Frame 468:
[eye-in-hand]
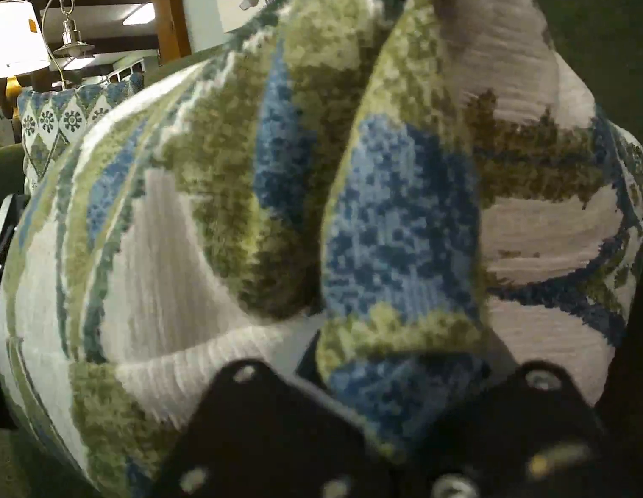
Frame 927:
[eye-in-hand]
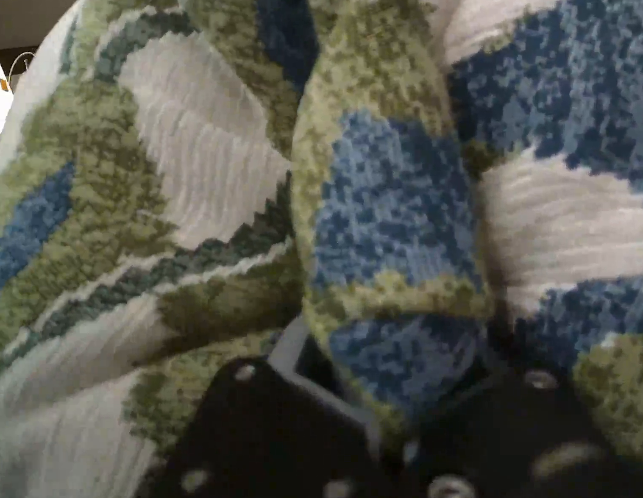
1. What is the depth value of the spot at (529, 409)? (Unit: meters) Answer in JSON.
{"answer_m": 0.068}
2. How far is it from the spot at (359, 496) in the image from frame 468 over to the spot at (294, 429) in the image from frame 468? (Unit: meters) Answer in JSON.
{"answer_m": 0.016}
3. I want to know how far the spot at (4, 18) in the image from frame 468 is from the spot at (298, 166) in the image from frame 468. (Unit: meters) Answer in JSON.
{"answer_m": 2.054}
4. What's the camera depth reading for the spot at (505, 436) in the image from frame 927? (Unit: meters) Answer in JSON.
{"answer_m": 0.064}
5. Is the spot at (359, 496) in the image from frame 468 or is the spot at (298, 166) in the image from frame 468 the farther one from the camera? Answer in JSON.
{"answer": "spot at (298, 166) in the image from frame 468"}
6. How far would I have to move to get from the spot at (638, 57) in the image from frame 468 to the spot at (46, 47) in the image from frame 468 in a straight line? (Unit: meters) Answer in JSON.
{"answer_m": 2.068}
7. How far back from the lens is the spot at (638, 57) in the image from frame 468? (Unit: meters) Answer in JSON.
{"answer_m": 0.371}
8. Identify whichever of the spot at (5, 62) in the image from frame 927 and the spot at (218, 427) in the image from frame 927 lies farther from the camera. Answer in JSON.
{"answer": "spot at (5, 62) in the image from frame 927"}
